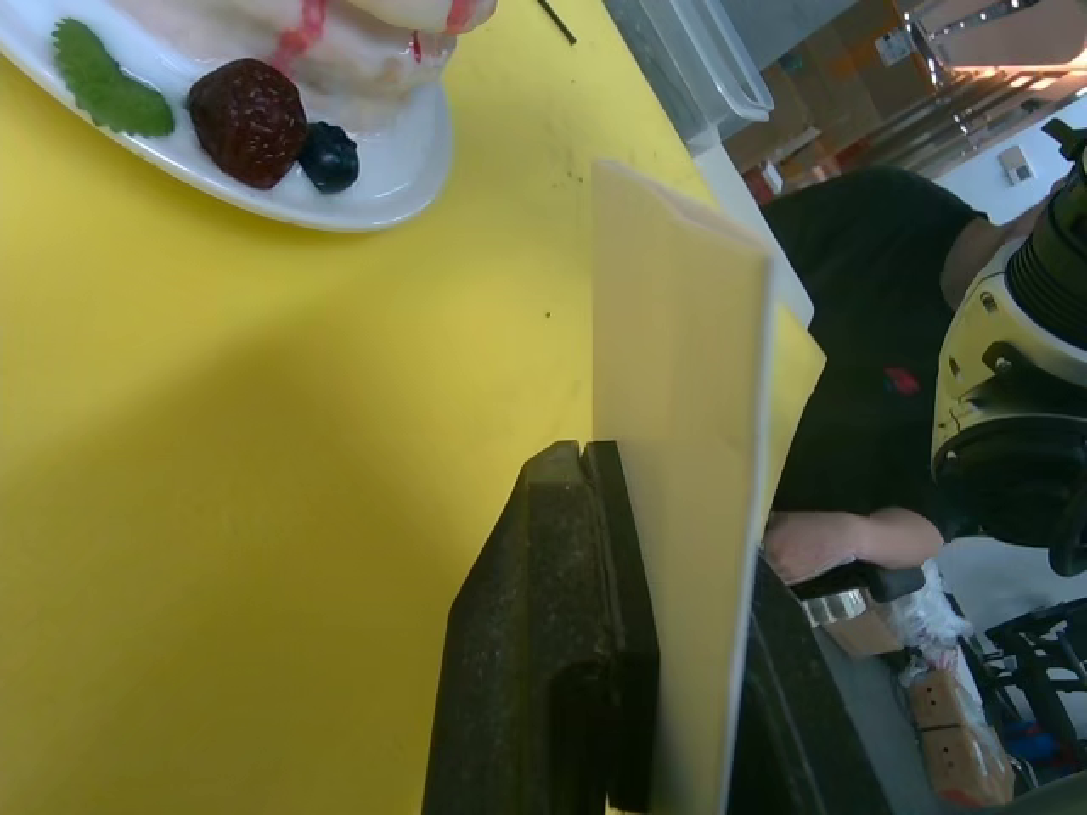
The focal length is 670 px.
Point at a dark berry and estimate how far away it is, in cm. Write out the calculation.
Pixel: (330, 153)
Opposite edges: (329, 124), (329, 192)
Span in pixels = 192 - 124 = 68 px
Physical span ~ 1.3 cm
Distance from the camera = focal length * physical span / span in pixels = 670 * 1.3 / 68 = 12.8 cm
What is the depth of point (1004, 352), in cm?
19.5
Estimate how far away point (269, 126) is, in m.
0.11
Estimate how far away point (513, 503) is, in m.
0.07
